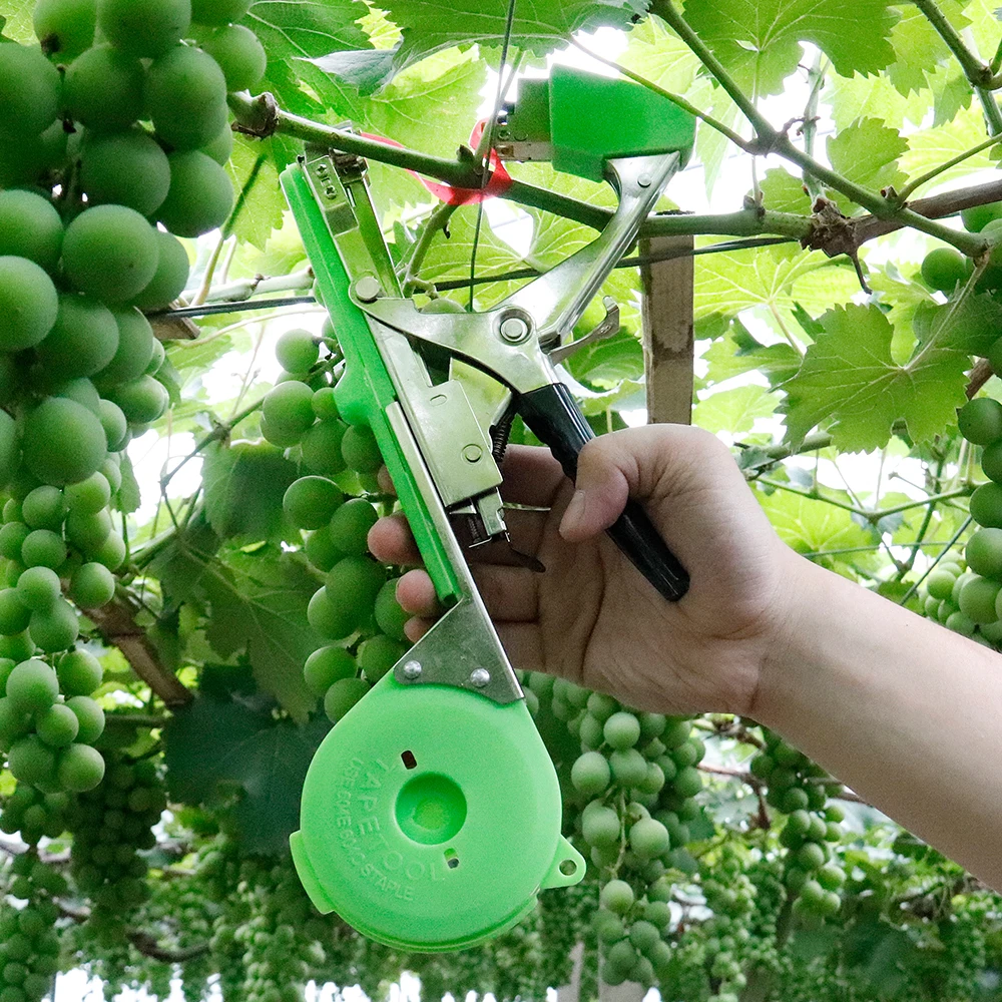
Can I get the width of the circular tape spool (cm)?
approximately 7.6 cm

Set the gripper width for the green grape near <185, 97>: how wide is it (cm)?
approximately 2.1 cm

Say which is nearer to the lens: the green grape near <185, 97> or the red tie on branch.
the green grape

